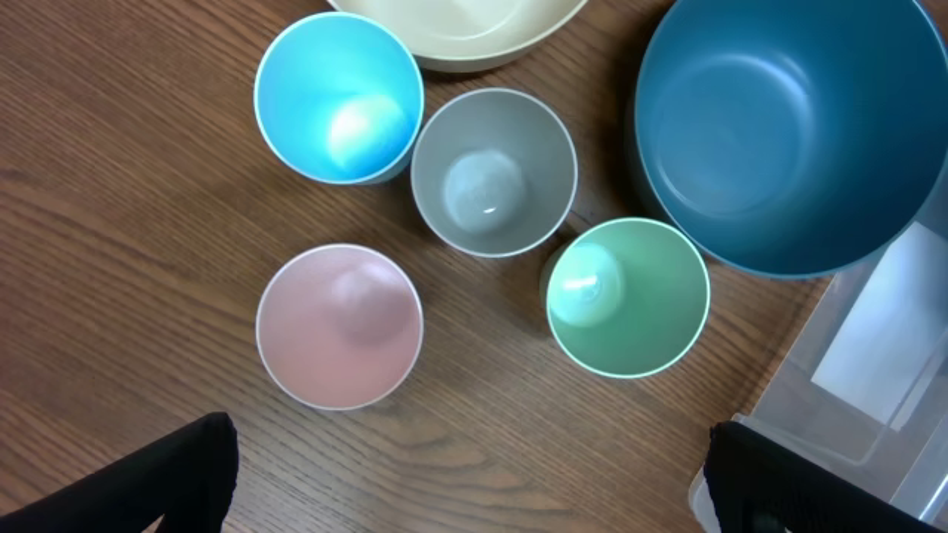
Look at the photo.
The gripper is lined up with the blue bowl @ (336, 89) once it moves 8.1 cm left and 4.3 cm up.
In this image, the depth of the green cup @ (624, 283) is roughly 30.5 cm.
The lateral correction needed for the pink cup @ (341, 324) is to the left.
In the left-right direction, the green cup @ (624, 283) is displaced from the claw by 9.4 cm right.
